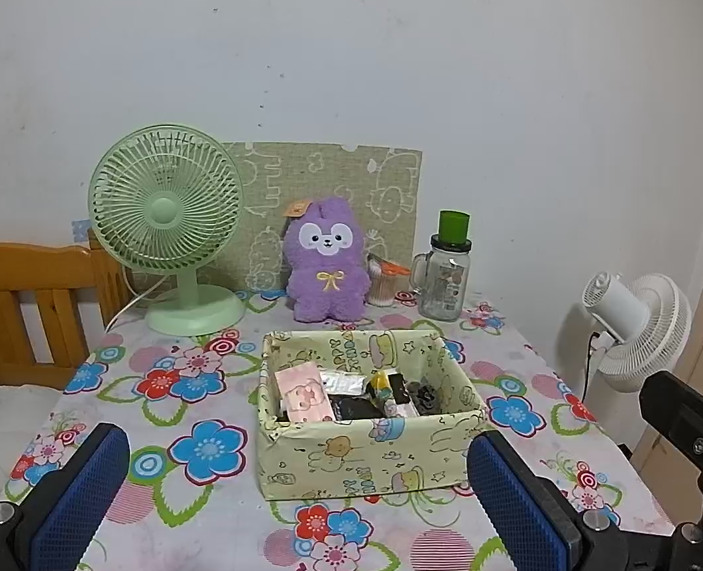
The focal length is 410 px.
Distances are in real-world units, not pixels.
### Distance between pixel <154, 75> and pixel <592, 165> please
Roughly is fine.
935 mm

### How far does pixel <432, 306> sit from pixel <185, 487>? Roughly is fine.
510 mm

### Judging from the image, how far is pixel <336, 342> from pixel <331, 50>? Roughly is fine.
524 mm

